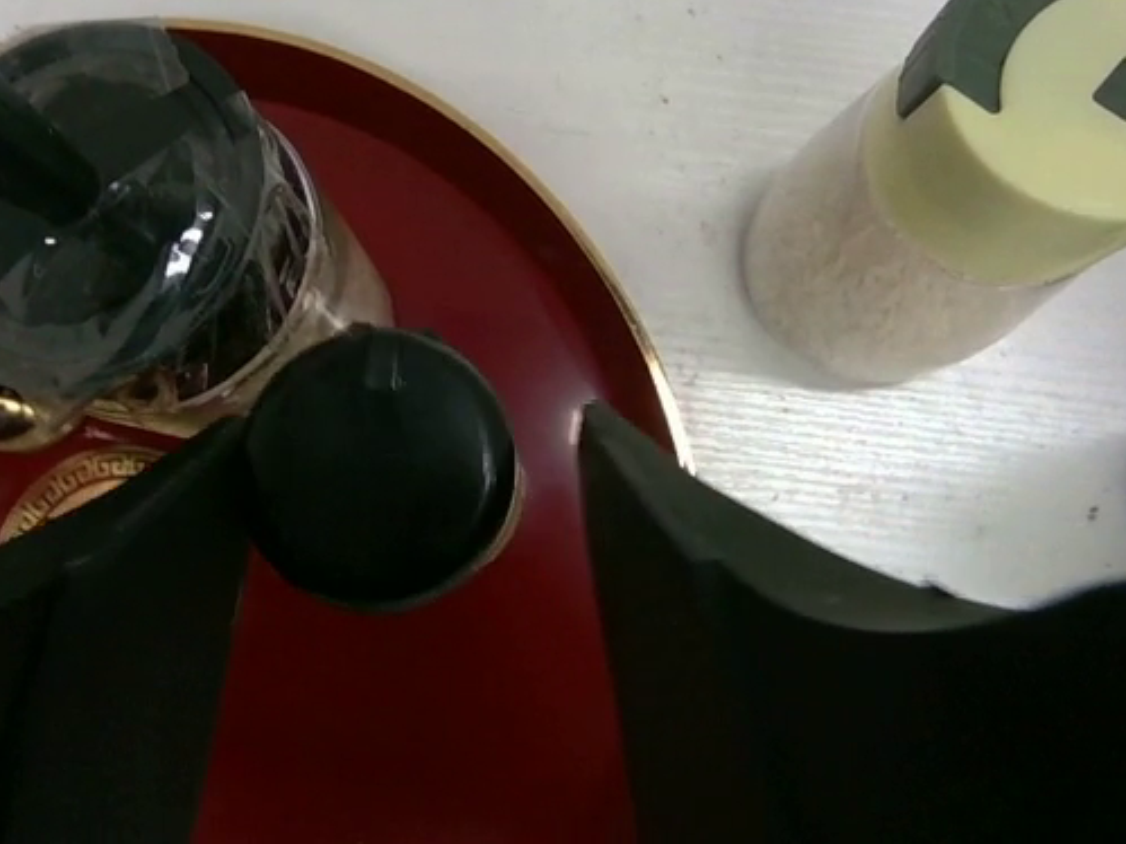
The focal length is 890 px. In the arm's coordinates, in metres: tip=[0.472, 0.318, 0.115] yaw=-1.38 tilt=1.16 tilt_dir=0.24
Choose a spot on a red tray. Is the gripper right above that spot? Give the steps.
Red tray: at (450, 725)
Going straight down, the gripper lands at: (416, 432)
Error right in the image ≈ -0.007 m (measured in the arm's xy plane; from this camera angle, the point appears right of the landing spot)
Error up in the image ≈ -0.060 m
Image right, in the arm's axes = (cos(yaw), sin(yaw)) = (cos(-1.38), sin(-1.38)) = (0.190, -0.982)
Image up, in the arm's axes = (-sin(yaw), cos(yaw)) = (0.982, 0.190)
Move = error right · image right + error up · image up = -0.007 · (0.190, -0.982) + (-0.060) · (0.982, 0.190) = (-0.060, -0.005) m
Goal = tip + move = (0.472, 0.318) + (-0.060, -0.005) = (0.412, 0.313) m
Length of the move = √((-0.060)² + (-0.005)²) = 0.060 m
Lined up (within 0.02 m)? 0.060 ≥ 0.02, so no
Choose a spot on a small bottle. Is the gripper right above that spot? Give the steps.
Small bottle: at (1000, 161)
Going straight down, the gripper lands at: (416, 432)
Error right in the image ≈ 0.090 m
Error up in the image ≈ 0.033 m
Image right, in the arm's axes = (cos(yaw), sin(yaw)) = (cos(-1.38), sin(-1.38)) = (0.190, -0.982)
Image up, in the arm's axes = (-sin(yaw), cos(yaw)) = (0.982, 0.190)
Move = error right · image right + error up · image up = 0.090 · (0.190, -0.982) + 0.033 · (0.982, 0.190) = (0.050, -0.082) m
Goal = tip + move = (0.472, 0.318) + (0.050, -0.082) = (0.522, 0.236) m
Length of the move = √(0.050² + (-0.082)²) = 0.096 m
Lined up (within 0.02 m)? 0.096 ≥ 0.02, so no
